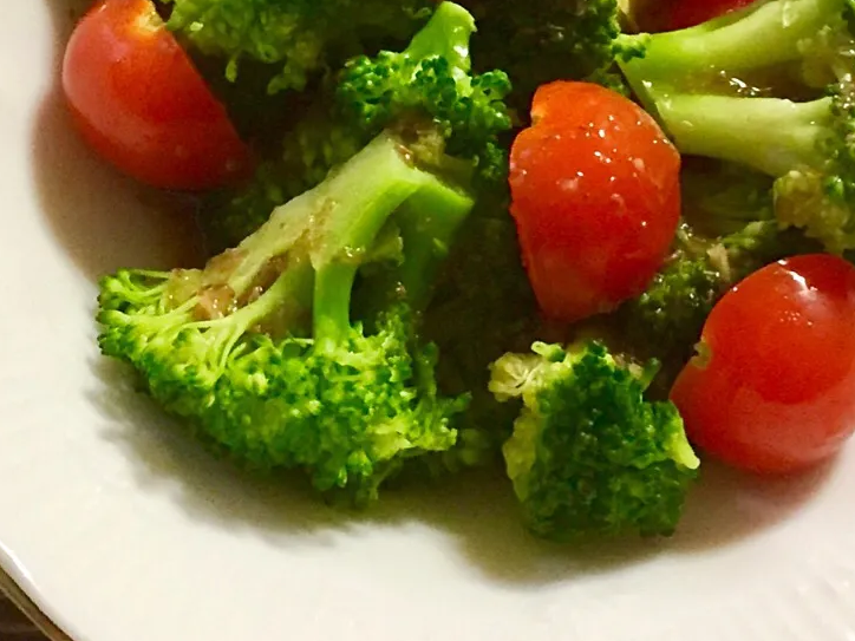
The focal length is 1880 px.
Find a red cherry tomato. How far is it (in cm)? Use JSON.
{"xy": [592, 200], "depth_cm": 23.2}
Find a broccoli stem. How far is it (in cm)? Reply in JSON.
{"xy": [746, 32], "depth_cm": 25.5}
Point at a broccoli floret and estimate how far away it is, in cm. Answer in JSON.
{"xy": [836, 72], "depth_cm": 24.7}
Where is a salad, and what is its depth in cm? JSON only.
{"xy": [520, 118], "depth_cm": 25.2}
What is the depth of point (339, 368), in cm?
22.6
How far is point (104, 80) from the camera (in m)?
0.239
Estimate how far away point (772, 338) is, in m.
0.232
